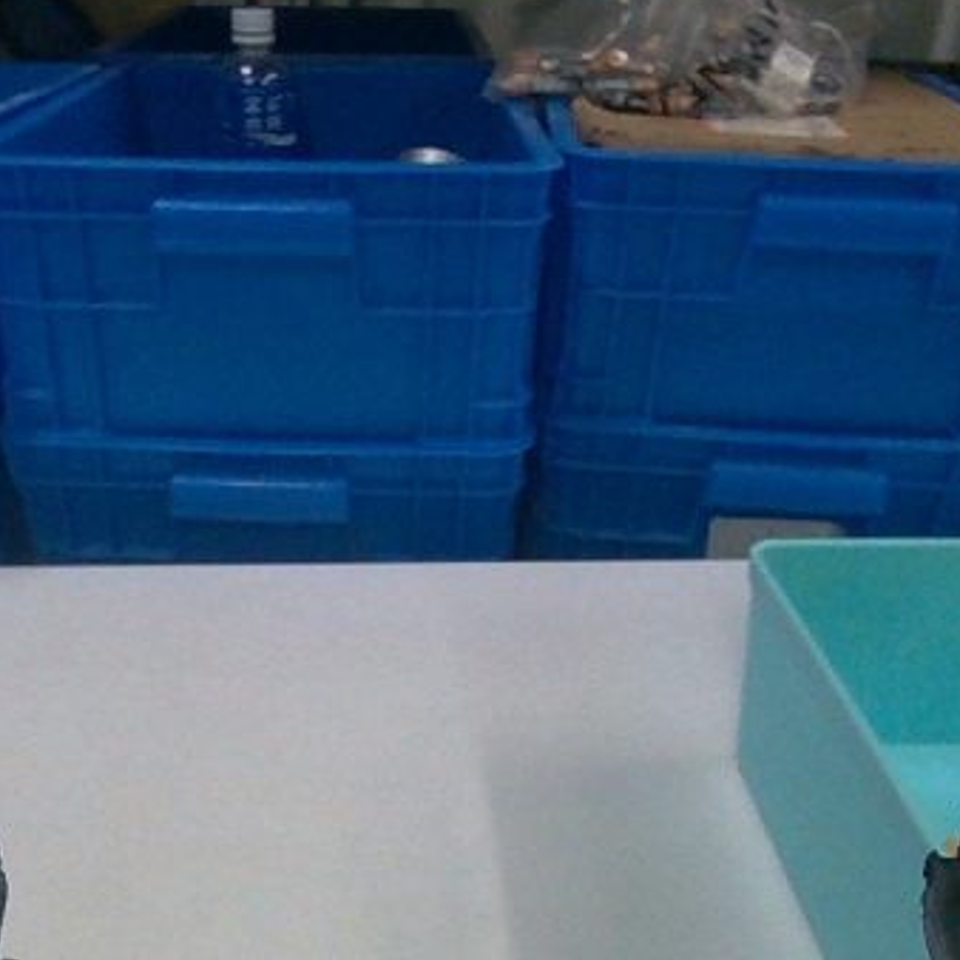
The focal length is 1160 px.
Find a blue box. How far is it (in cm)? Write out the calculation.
Location: (137, 495)
Edge pixels: (23, 496), (514, 502)
Size in the image = sqrt((514 - 23)**2 + (502 - 496)**2) = 491 px
Real size ~ 29.3 cm
Depth = focal length * real size / size in the image = 1160 * 29.3 / 491 = 69.2 cm
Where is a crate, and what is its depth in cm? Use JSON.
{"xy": [339, 293], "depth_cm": 61.6}
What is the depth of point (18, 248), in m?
0.608
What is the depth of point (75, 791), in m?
0.482
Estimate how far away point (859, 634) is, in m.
0.476
